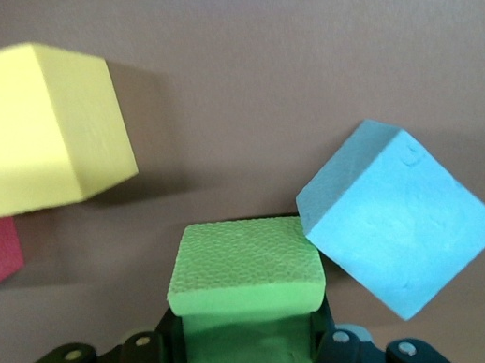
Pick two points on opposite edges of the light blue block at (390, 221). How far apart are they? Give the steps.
Physical size: about 5.7 cm
Edges: (345, 271), (442, 166)
Size in pixels = sqrt((442 - 345)^2 + (271 - 166)^2) = 143 px
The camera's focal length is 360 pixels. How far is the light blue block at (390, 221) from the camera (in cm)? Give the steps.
Distance from the camera = focal length * physical size / size in pixels = 360 * 5.7 / 143 = 14.3 cm
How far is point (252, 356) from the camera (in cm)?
13.3
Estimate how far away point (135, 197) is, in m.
0.21
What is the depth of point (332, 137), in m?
0.20
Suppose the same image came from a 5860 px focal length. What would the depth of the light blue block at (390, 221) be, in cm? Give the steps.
Distance from the camera = focal length * physical size / size in pixels = 5860 * 5.7 / 143 = 233.6 cm
